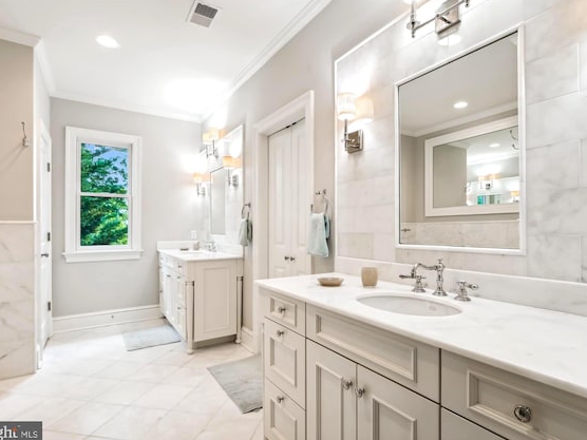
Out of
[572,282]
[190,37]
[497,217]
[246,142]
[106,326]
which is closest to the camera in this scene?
[572,282]

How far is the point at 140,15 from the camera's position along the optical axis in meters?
2.46

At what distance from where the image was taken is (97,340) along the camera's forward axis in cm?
358

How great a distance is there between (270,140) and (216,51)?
3.01 feet

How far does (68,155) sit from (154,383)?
2880 mm

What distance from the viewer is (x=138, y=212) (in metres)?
4.28

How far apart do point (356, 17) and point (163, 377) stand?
9.74ft

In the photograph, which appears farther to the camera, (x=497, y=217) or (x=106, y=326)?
(x=106, y=326)

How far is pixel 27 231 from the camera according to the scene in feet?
9.06

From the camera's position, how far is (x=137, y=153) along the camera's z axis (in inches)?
169

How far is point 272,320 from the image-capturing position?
169cm

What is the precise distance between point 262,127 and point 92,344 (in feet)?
9.31

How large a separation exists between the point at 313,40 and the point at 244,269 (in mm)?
2180

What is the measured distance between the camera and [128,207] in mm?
4328

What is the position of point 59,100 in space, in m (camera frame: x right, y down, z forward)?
(-2.70, -1.38, 3.87)

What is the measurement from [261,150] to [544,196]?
242 centimetres

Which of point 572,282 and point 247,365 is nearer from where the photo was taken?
point 572,282

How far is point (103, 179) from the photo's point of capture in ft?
13.9

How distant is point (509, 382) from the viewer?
715 mm

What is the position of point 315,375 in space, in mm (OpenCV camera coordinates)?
(93, 657, 1365)

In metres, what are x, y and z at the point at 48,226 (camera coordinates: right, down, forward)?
(-2.62, 0.07, 3.58)

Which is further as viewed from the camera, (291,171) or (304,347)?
(291,171)

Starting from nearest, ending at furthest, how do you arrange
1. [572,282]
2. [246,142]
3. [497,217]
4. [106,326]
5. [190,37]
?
[572,282] → [497,217] → [190,37] → [246,142] → [106,326]
